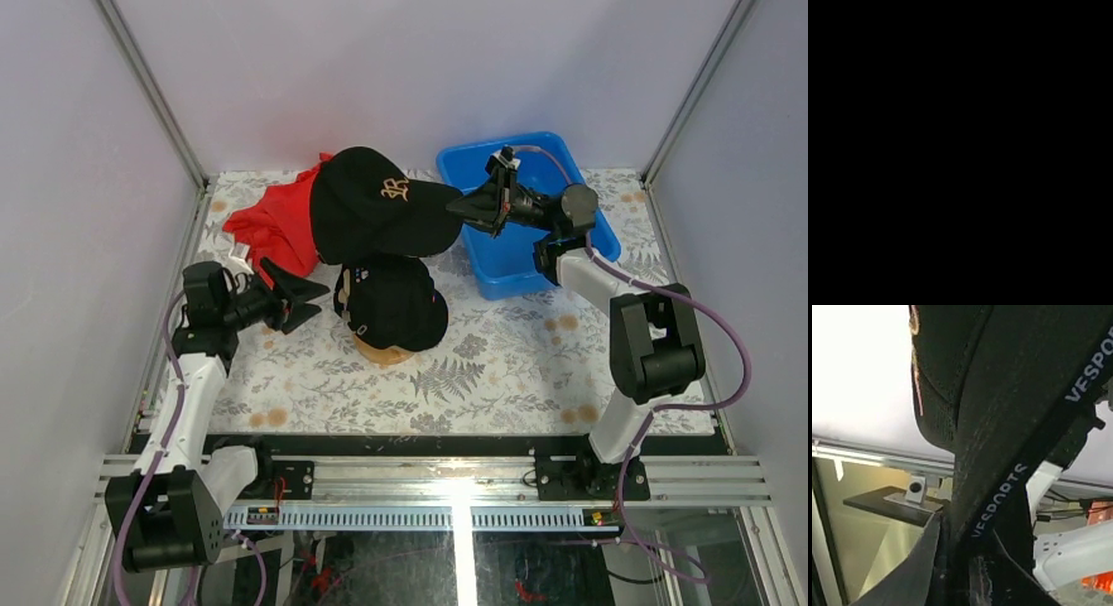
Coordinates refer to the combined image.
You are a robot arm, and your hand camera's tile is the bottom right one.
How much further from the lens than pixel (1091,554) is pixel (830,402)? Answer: 38.0cm
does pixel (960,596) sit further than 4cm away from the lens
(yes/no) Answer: Yes
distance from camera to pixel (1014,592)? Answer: 8.3cm
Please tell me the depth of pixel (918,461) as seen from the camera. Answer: 104.4cm
